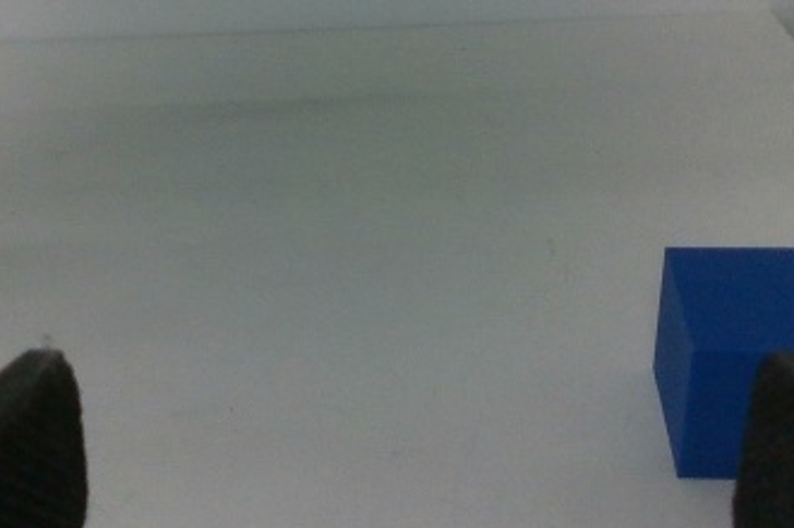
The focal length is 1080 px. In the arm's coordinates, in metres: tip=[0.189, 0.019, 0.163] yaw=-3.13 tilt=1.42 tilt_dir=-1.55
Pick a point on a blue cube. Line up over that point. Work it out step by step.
Blue cube: at (754, 301)
Where the gripper would land: below the picture
Offset right in the picture: about 0.109 m
Offset up in the picture: about 0.176 m
Picture right, in the arm's axes = (cos(yaw), sin(yaw)) = (cos(-3.13), sin(-3.13)) = (-1.000, -0.012)
Picture up, in the arm's axes = (-sin(yaw), cos(yaw)) = (0.012, -1.000)
Move = offset right * picture right + offset up * picture up = 0.109 * (-1.000, -0.012) + 0.176 * (0.012, -1.000) = (-0.107, -0.177) m
Goal = tip + move = (0.189, 0.019) + (-0.107, -0.177) = (0.082, -0.158) m
Distance to move = sqrt((-0.107)^2 + (-0.177)^2) = 0.207 m
Lined up already (within 0.02 m)? 0.207 >= 0.02, so no
